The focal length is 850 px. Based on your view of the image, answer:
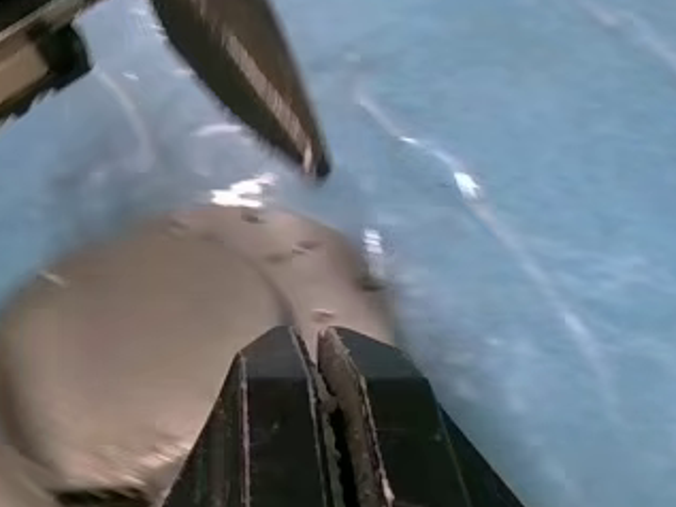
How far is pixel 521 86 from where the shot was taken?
9.84 inches

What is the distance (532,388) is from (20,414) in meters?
0.10

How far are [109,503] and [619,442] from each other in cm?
9.8

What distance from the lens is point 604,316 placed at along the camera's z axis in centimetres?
19.0

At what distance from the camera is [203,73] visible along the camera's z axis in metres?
0.14

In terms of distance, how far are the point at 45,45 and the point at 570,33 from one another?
162mm

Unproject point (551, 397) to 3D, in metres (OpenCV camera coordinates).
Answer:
(0.044, 0.030, 0.180)

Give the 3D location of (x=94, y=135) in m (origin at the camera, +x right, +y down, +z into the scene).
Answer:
(-0.092, -0.045, 0.311)

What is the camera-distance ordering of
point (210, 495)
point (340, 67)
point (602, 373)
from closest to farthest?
point (210, 495) < point (602, 373) < point (340, 67)

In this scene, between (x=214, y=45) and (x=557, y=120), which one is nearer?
(x=214, y=45)

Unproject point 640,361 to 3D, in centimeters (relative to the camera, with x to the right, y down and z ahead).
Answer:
(6.1, 2.2, 18.0)

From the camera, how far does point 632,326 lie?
0.19m

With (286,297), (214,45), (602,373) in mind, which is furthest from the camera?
(602,373)

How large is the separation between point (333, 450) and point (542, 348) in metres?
0.12

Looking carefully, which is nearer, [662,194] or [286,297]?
[286,297]

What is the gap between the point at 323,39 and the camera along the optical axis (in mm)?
300

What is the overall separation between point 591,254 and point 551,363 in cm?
3.1

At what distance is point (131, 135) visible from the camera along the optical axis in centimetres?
30.1

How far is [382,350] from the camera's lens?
8.7cm

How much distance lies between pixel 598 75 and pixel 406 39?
0.07 metres

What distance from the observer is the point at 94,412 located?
141 mm

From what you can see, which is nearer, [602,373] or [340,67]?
[602,373]

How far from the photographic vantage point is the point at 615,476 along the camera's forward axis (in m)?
0.17
